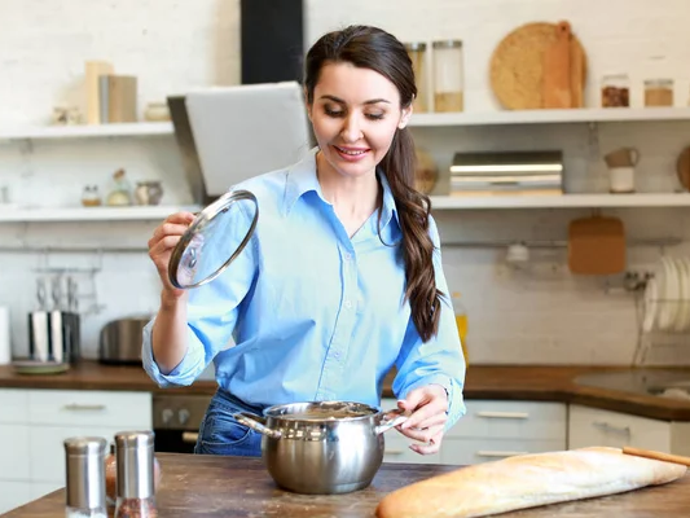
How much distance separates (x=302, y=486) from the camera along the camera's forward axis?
173 centimetres

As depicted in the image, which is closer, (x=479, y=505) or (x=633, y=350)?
(x=479, y=505)

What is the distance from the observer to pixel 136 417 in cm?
379

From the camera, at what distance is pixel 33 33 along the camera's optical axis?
179 inches

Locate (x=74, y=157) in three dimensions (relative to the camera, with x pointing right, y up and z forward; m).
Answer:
(-1.18, 0.44, 4.54)

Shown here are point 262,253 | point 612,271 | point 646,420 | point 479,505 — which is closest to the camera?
point 479,505

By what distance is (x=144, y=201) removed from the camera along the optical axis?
4.31m

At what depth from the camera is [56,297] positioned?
4.52 m

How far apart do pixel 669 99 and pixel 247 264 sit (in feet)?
7.92

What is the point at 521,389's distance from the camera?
352 cm

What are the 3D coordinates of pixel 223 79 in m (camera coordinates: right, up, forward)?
(-0.51, 0.75, 4.34)

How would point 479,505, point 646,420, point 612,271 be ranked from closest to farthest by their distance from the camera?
point 479,505 < point 646,420 < point 612,271

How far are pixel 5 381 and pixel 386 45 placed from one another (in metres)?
2.51

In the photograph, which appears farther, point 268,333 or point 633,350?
point 633,350

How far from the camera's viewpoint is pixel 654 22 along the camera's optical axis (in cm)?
403

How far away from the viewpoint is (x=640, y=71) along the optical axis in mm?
4050

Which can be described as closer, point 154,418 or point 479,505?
point 479,505

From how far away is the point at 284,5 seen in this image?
4.13 meters

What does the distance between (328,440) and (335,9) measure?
2859 mm

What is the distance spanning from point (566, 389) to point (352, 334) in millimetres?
1642

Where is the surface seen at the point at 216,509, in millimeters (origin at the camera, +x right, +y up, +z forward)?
(-206, -402, 1664)

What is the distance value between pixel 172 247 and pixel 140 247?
9.64ft

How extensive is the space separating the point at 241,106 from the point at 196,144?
28 cm
